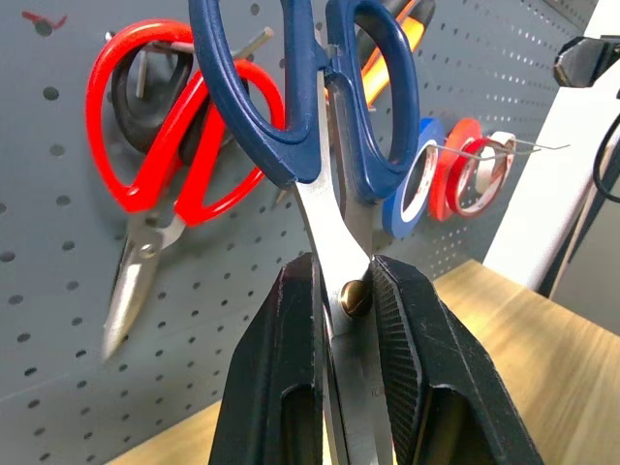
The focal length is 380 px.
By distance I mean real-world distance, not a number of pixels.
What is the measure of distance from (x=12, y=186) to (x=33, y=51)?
5.7 centimetres

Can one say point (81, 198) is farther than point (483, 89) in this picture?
No

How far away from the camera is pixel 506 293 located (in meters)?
0.587

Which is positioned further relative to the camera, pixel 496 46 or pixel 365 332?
pixel 496 46

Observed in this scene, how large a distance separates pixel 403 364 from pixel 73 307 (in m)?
0.200

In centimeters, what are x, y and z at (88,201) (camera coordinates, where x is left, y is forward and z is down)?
(10.7, 18.4, -1.7)

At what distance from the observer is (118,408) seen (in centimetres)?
25.9

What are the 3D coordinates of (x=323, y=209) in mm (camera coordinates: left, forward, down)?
(-3, 97, -7)

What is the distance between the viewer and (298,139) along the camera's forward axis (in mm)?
95

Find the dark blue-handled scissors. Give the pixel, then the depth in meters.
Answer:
(308, 107), 0.101 meters

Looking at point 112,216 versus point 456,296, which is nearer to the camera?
point 112,216

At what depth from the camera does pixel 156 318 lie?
24.6 cm

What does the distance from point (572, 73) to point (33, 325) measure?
33.6 centimetres

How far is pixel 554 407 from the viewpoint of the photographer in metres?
0.404

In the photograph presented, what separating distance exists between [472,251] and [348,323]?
62.0 centimetres

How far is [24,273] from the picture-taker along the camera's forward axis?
0.594ft

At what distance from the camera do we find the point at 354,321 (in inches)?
3.66

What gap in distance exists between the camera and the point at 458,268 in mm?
623
